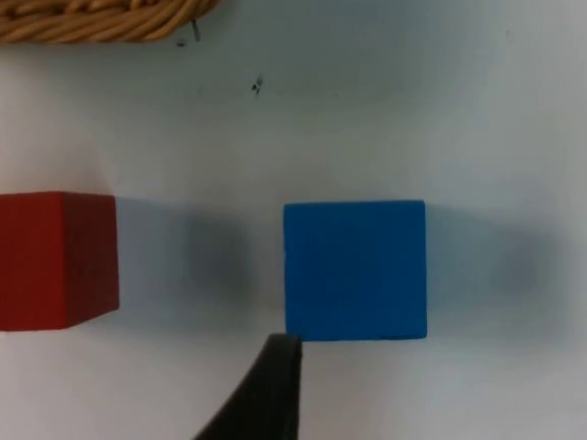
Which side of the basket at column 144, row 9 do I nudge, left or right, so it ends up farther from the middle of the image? right
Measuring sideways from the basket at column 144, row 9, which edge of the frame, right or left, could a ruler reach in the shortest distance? left
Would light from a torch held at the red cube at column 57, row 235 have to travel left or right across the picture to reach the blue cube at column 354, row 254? right
